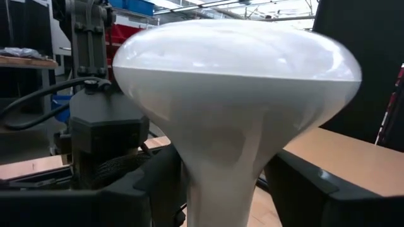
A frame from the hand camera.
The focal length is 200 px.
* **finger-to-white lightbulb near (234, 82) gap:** 0.056m
